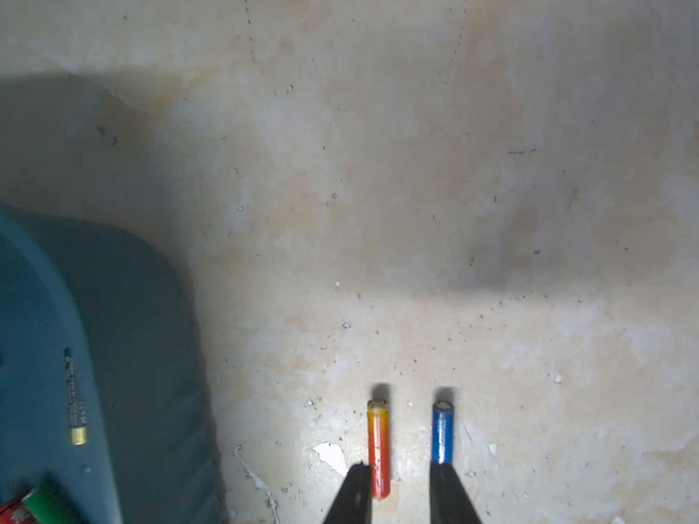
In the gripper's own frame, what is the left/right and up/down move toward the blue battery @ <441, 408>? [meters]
0.025 meters right / 0.026 meters down

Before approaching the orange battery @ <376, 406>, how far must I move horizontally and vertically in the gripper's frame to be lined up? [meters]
0.004 meters left / 0.025 meters down

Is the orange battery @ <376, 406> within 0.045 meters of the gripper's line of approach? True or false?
true

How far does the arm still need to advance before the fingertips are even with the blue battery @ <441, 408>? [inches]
approx. 2.1 inches

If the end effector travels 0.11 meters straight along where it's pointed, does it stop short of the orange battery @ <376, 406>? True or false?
false

